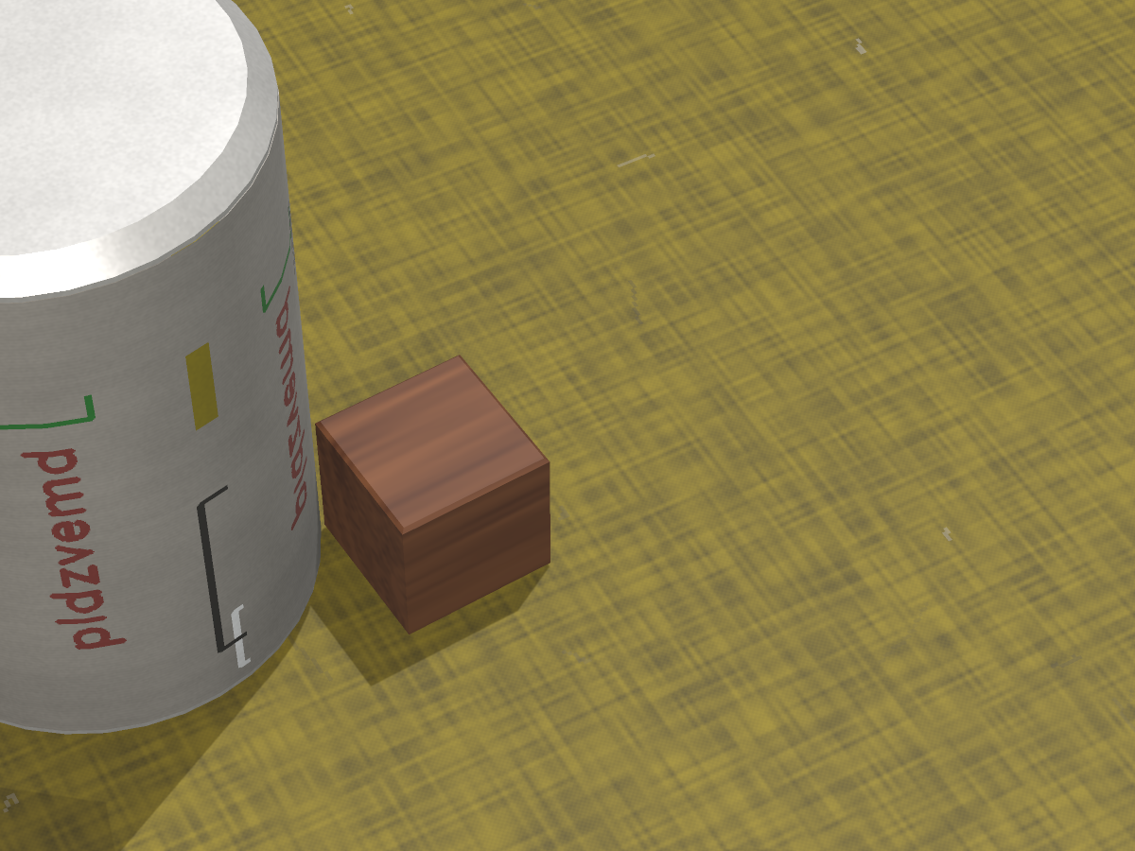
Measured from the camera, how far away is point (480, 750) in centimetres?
49.7

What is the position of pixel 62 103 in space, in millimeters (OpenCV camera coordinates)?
(-71, -45, 436)

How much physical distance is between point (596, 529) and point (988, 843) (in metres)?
0.088

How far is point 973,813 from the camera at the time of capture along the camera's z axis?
489mm

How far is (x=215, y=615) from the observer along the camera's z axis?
1.586 feet

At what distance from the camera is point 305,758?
19.52 inches

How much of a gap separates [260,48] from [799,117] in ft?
0.558

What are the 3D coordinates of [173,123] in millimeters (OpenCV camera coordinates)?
(-55, -42, 433)

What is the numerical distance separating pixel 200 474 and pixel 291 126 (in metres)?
0.147

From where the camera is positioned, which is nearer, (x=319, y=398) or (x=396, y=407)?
(x=396, y=407)

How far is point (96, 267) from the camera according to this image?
0.419m

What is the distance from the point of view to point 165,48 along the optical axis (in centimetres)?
44.3

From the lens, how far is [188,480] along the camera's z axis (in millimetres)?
457

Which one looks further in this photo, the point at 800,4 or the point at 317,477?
the point at 800,4

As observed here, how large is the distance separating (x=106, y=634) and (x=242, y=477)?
0.110ft

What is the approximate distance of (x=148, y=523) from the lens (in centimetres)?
45.9

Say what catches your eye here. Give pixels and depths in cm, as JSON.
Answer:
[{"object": "cube", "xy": [434, 493], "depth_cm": 49.6}]

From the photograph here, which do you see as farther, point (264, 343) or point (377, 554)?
point (377, 554)
